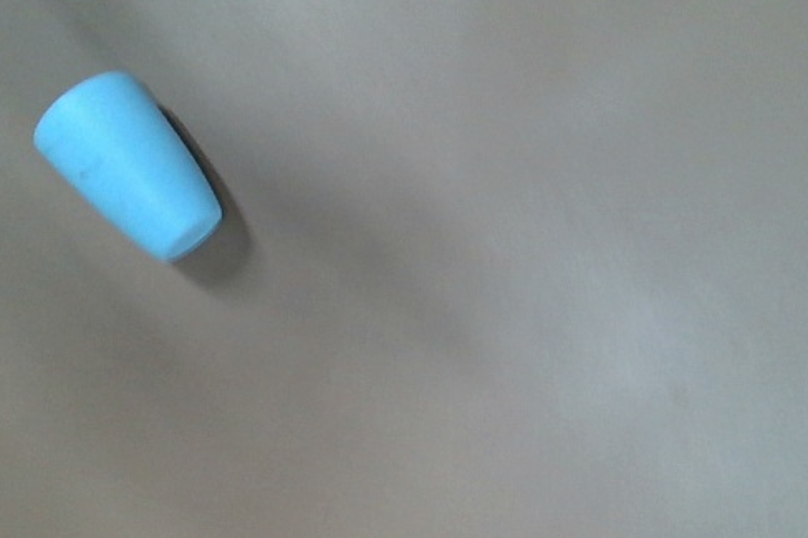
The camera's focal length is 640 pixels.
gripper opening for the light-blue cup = 7 cm
